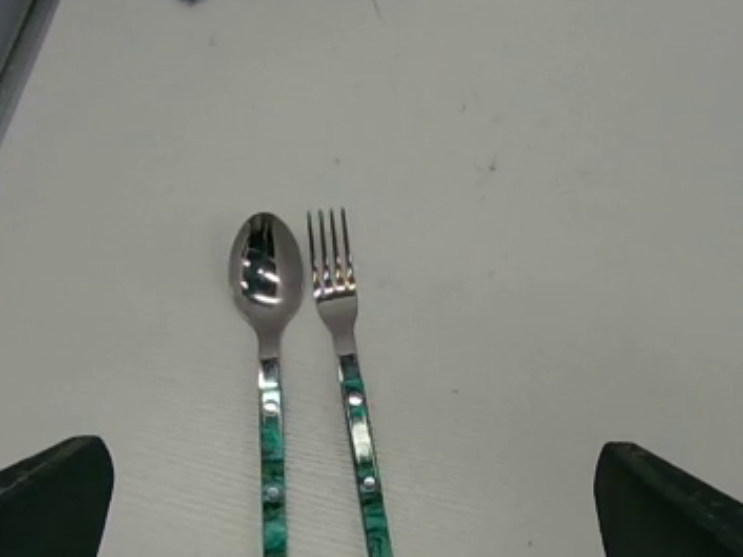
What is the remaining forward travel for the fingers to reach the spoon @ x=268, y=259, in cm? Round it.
Close to 25 cm.
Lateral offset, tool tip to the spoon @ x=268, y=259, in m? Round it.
I'd say 0.06 m left.
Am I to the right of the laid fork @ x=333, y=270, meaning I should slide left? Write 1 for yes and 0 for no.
1
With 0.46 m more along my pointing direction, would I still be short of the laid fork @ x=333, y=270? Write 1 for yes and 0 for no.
0
